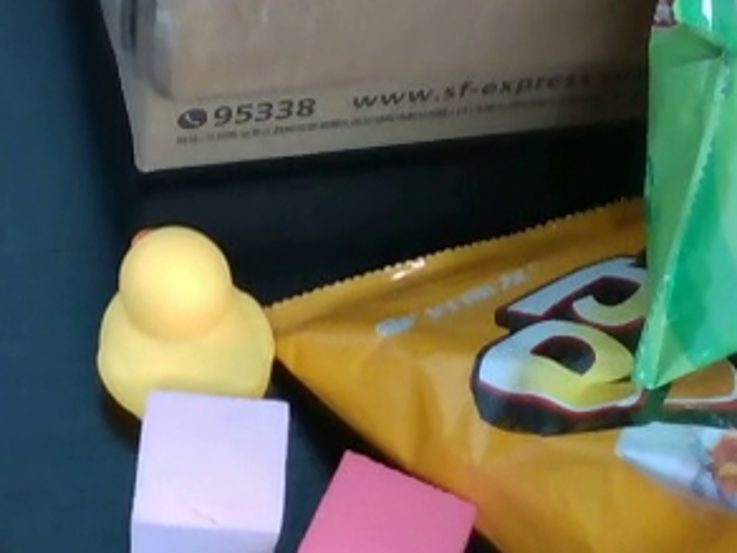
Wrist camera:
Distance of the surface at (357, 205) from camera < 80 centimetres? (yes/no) Yes.
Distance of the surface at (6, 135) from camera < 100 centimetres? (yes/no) Yes.
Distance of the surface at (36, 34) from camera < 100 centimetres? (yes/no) Yes.
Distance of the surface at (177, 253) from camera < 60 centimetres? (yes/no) Yes.
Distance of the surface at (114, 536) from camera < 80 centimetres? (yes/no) Yes.
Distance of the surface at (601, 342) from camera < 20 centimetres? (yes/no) No.
